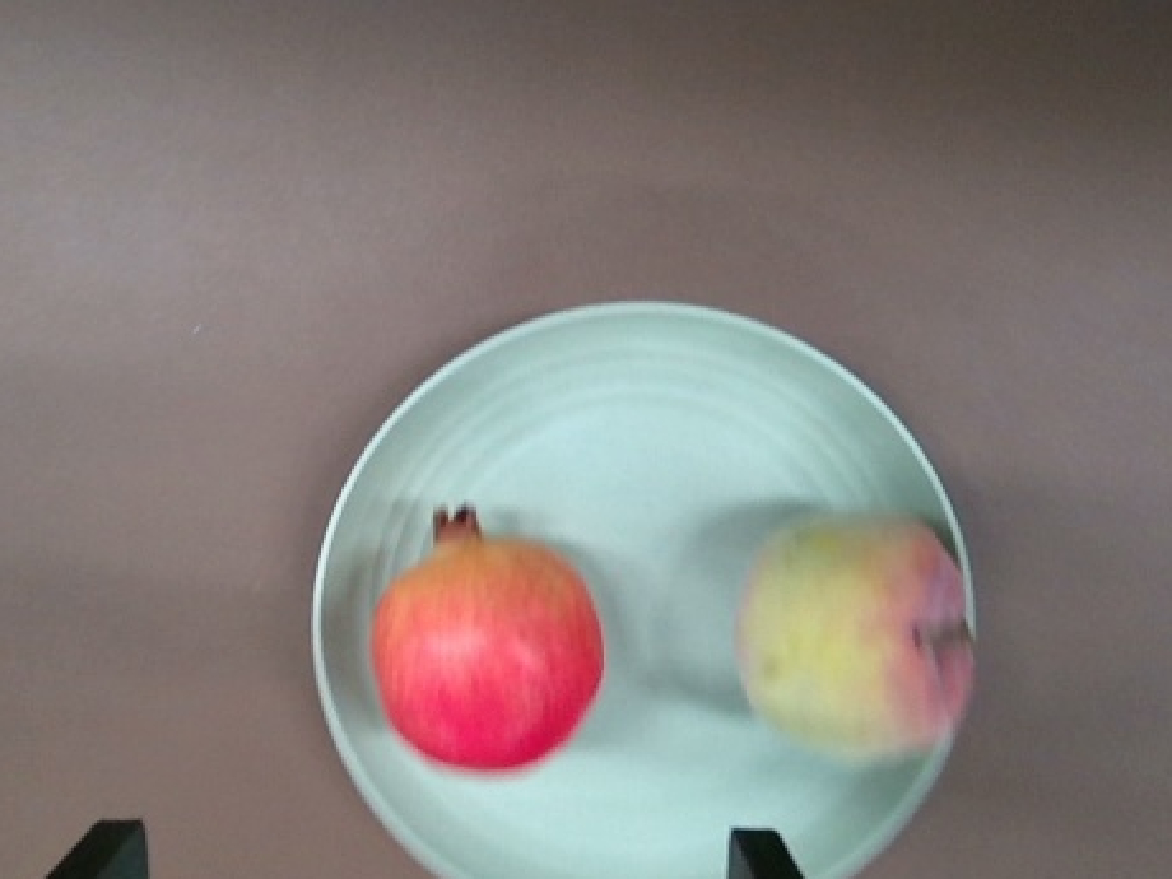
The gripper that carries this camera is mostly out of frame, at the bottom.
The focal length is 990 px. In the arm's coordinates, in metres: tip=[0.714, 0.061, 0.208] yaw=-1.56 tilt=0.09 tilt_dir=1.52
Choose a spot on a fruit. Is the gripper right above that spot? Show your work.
Fruit: pixel (485, 645)
Going straight down, the gripper lands at: (510, 633)
Gap right in the image ~ -0.008 m
Gap up in the image ~ -0.004 m
Image right, in the arm's axes = (cos(yaw), sin(yaw)) = (cos(-1.56), sin(-1.56)) = (0.011, -1.000)
Image up, in the arm's axes = (-sin(yaw), cos(yaw)) = (1.000, 0.011)
Move = gap right * image right + gap up * image up = -0.008 * (0.011, -1.000) + (-0.004) * (1.000, 0.011) = (-0.004, 0.008) m
Goal = tip + move = (0.714, 0.061) + (-0.004, 0.008) = (0.710, 0.069) m
Distance to move = sqrt((-0.004)**2 + 0.008**2) = 0.009 m
Lined up (within 0.02 m)? 0.009 < 0.02, so yes
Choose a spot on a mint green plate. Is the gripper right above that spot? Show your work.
Mint green plate: pixel (643, 436)
Going straight down, the gripper lands at: (510, 633)
Gap right in the image ~ 0.044 m
Gap up in the image ~ 0.057 m
Image right, in the arm's axes = (cos(yaw), sin(yaw)) = (cos(-1.56), sin(-1.56)) = (0.011, -1.000)
Image up, in the arm's axes = (-sin(yaw), cos(yaw)) = (1.000, 0.011)
Move = gap right * image right + gap up * image up = 0.044 * (0.011, -1.000) + 0.057 * (1.000, 0.011) = (0.057, -0.043) m
Goal = tip + move = (0.714, 0.061) + (0.057, -0.043) = (0.771, 0.018) m
Distance to move = sqrt(0.057**2 + (-0.043)**2) = 0.071 m
Lined up (within 0.02 m)? 0.071 >= 0.02, so no
